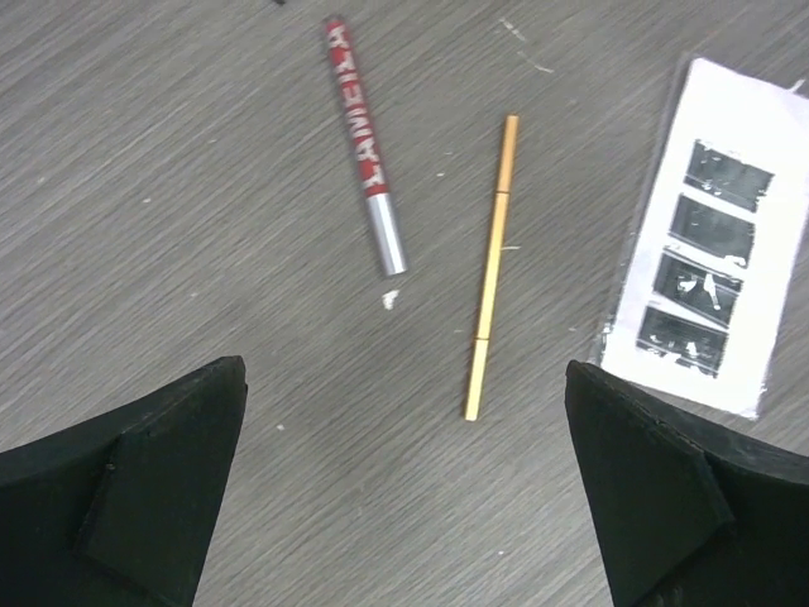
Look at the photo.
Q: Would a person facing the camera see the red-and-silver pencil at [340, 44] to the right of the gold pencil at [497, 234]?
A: Yes
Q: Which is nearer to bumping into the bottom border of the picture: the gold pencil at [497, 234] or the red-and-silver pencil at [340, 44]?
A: The gold pencil
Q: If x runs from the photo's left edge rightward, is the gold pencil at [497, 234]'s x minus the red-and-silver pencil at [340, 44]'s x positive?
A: Yes
